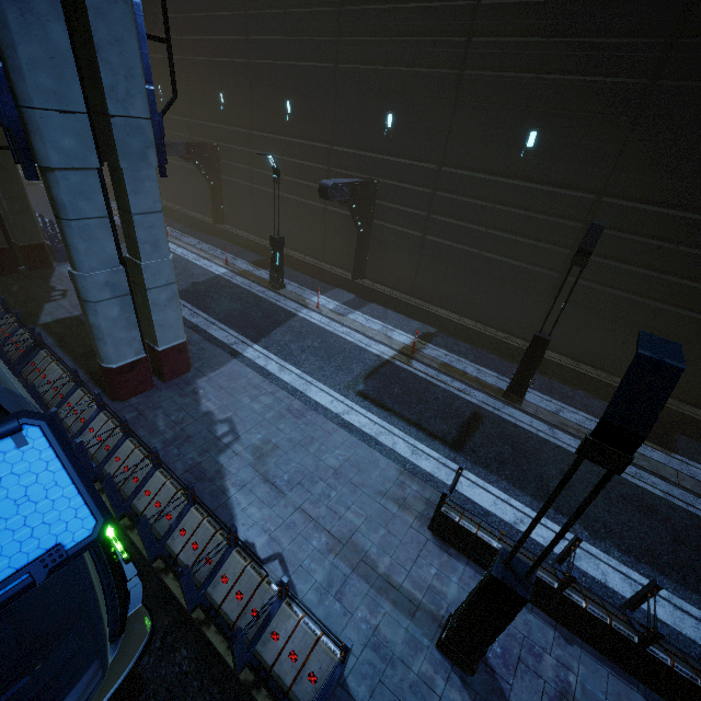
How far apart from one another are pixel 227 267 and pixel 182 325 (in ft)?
29.9

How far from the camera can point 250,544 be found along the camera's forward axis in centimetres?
679

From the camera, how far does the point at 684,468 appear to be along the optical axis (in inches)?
392

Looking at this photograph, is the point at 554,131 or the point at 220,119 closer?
the point at 554,131

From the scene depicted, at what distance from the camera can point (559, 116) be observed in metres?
11.9

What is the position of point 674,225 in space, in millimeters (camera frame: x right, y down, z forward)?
(10223, -3961, 11070)

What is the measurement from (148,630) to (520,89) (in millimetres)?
16857

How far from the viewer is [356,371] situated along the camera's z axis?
11914 millimetres

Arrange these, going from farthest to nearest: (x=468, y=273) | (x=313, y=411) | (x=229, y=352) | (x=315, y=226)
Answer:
1. (x=315, y=226)
2. (x=468, y=273)
3. (x=229, y=352)
4. (x=313, y=411)

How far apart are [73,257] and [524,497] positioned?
451 inches

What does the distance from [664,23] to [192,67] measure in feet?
74.4

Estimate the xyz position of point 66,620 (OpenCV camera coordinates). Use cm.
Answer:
(-362, 344, 446)

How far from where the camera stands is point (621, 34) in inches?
408

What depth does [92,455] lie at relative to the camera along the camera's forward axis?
25.0 ft

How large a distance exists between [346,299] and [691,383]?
1350 centimetres

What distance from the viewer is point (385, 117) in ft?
50.6

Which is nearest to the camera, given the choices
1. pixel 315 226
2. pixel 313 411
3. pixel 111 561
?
pixel 111 561

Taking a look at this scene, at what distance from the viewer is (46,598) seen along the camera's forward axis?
4625mm

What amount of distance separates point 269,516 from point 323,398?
3955mm

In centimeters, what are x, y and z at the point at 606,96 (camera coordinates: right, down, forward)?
(796, -789, 1091)

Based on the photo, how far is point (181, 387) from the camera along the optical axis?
1025 cm

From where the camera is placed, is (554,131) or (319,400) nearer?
(319,400)

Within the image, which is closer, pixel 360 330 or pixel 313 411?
pixel 313 411
